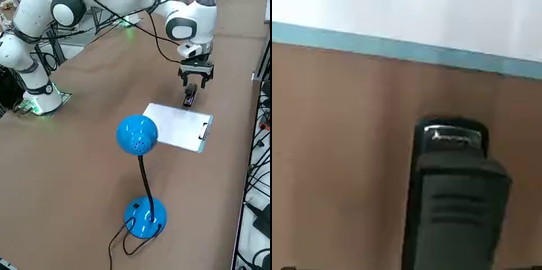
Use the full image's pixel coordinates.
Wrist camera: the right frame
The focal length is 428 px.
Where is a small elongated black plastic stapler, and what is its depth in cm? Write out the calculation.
Location: (449, 255)
Edge pixels: (402, 247), (494, 256)
Apparent size = √((494 − 402)² + (256 − 247)²) = 92 px
Physical size ≈ 3.4 cm
Depth = focal length × physical size / apparent size = 428 × 3.4 / 92 = 15.8 cm
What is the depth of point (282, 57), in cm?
21.5
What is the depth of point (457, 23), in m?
0.214
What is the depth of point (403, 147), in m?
0.226
